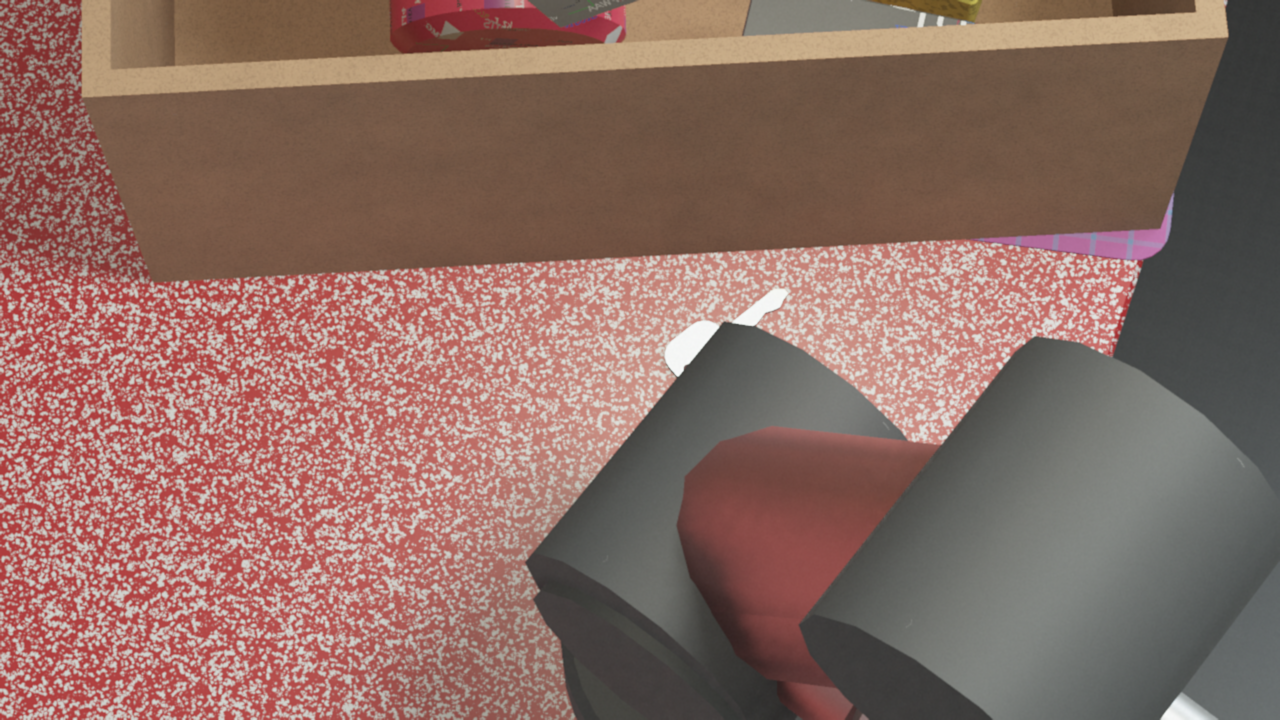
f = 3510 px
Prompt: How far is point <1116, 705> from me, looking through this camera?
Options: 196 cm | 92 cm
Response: 92 cm

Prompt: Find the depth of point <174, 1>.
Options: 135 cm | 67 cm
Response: 135 cm

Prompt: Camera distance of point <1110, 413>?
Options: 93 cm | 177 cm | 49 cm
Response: 93 cm

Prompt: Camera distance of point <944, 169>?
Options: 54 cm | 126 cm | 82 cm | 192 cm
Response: 126 cm

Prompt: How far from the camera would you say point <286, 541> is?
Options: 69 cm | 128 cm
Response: 128 cm

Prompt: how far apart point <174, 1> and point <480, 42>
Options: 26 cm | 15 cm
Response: 15 cm

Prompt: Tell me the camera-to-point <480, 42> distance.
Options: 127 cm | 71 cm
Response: 127 cm

